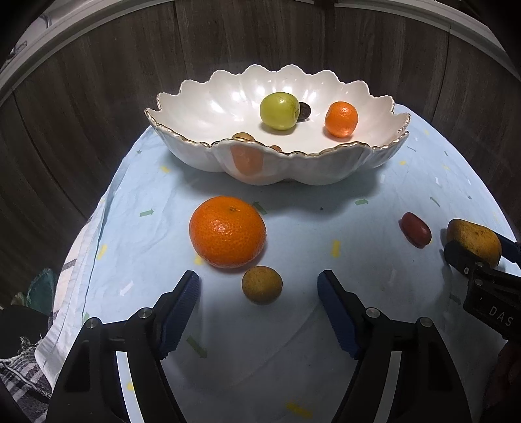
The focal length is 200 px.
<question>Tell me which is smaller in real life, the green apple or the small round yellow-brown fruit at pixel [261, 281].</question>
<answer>The small round yellow-brown fruit.</answer>
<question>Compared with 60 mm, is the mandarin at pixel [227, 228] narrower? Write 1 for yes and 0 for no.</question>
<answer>1</answer>
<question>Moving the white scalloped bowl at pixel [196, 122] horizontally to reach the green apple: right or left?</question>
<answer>Right.</answer>
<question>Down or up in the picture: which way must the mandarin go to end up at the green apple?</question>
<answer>Up.</answer>
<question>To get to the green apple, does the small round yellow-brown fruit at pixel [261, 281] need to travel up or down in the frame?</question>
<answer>Up.</answer>
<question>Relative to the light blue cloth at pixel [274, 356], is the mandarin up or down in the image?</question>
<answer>Up.</answer>
